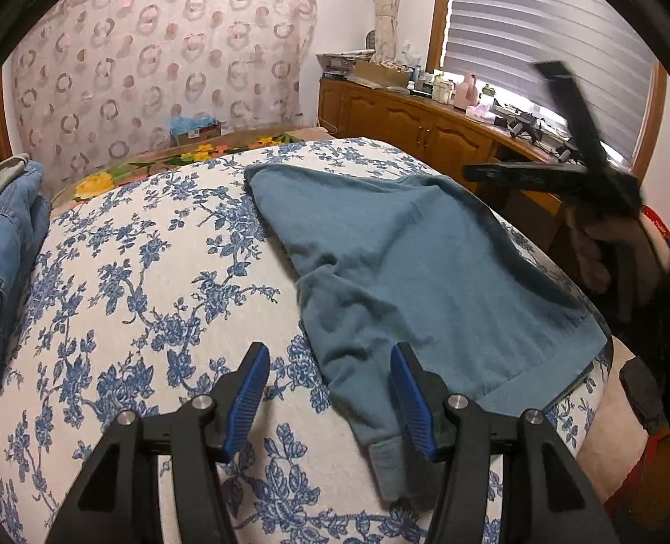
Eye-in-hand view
Checking: how far is the teal pants near (423, 267) from my camera right now? A rough figure will do. Answer in a sentence. If it isn't there, say n/a.

Relative to the camera, the teal pants near (423, 267) sit at a depth of 19 centimeters.

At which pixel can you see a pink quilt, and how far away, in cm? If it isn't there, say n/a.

n/a

Is it the blue-flowered bedspread near (134, 294) or point (150, 78) that's farther from the camera? Answer in a sentence. If it isn't there, say n/a.

When the blue-flowered bedspread near (134, 294) and point (150, 78) are compared by camera distance, the farther is point (150, 78).

Of point (533, 399) and point (418, 486), which lies nearer to the camera? Answer in a sentence.

Of point (533, 399) and point (418, 486), the camera is closer to point (418, 486).

Which is closer to where the photo was taken from, point (425, 439) or point (182, 95)? Answer in a sentence.

The nearer to the camera, of point (425, 439) and point (182, 95), is point (425, 439).

